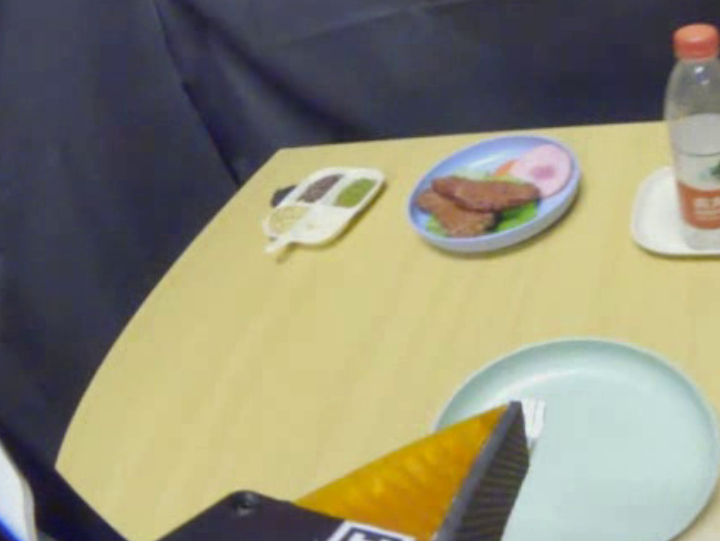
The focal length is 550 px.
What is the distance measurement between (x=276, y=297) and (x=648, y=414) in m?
0.443

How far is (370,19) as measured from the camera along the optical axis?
805 mm

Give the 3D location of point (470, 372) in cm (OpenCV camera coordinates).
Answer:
(8.9, 9.9, 46.2)

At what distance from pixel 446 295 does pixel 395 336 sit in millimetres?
71

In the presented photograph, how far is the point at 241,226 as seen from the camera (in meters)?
0.835

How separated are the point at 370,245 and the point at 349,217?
0.204ft

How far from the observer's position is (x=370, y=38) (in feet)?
2.719

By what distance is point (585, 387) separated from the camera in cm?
38.4

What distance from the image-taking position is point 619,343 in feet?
1.220

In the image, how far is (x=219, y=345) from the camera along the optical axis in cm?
63.5

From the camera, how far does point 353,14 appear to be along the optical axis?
2.670 feet

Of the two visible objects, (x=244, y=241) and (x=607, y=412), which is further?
(x=244, y=241)

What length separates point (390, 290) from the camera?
0.589m

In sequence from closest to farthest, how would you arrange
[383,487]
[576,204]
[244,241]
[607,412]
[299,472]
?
[383,487]
[607,412]
[299,472]
[576,204]
[244,241]

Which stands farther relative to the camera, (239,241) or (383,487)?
(239,241)

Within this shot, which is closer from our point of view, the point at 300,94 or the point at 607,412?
the point at 607,412

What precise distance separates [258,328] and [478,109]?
0.517 meters

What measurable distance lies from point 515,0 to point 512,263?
44.1 cm

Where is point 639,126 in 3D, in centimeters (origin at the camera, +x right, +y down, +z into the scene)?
(35.8, -21.7, 61.8)

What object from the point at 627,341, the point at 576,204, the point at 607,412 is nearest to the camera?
the point at 607,412

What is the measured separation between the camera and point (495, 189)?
23.32 inches

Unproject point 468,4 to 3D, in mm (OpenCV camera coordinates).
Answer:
(126, -436, 701)

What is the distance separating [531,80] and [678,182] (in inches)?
16.64
